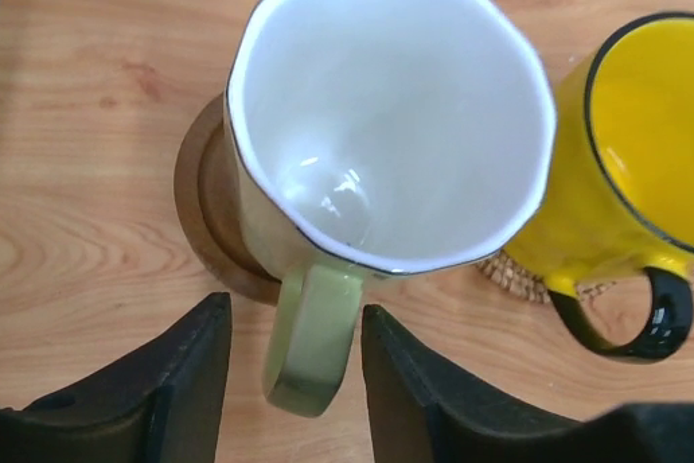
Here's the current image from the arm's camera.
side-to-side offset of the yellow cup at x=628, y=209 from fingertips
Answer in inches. Maybe 4 in to the right.
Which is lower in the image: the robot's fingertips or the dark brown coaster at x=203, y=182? The robot's fingertips are lower in the image.
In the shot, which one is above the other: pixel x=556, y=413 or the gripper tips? In the shot, the gripper tips are above pixel x=556, y=413.
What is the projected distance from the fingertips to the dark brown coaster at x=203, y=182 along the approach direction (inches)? Roughly 4 in.
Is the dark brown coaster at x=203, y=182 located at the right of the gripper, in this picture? No.
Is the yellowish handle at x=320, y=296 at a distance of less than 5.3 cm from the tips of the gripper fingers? Yes.
